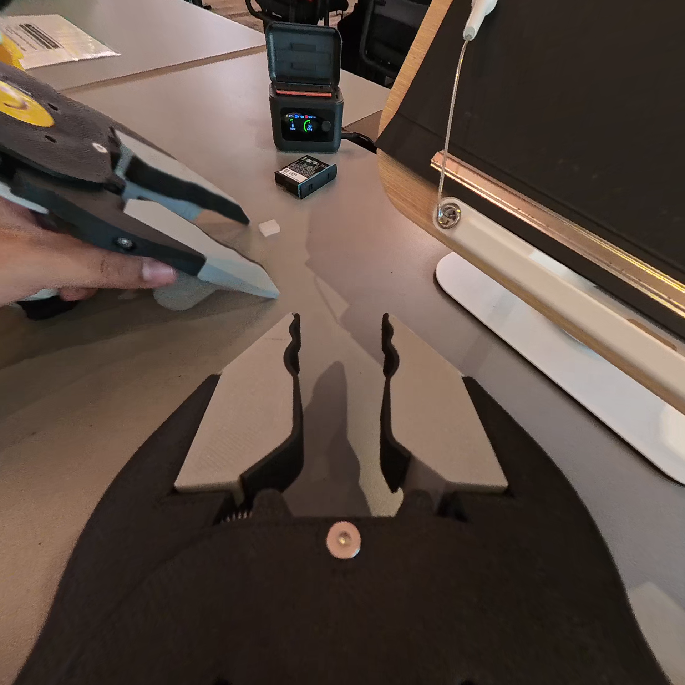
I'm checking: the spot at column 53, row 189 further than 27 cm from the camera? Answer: No.
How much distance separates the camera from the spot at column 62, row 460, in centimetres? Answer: Looks like 15.0 cm.
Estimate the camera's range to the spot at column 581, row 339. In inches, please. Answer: 5.2 in or so.
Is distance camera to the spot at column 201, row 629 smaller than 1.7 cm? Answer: No.
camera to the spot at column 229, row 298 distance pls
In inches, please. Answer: Looks like 8.5 in.
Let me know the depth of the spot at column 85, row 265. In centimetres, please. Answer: I'd say 14.2 cm.
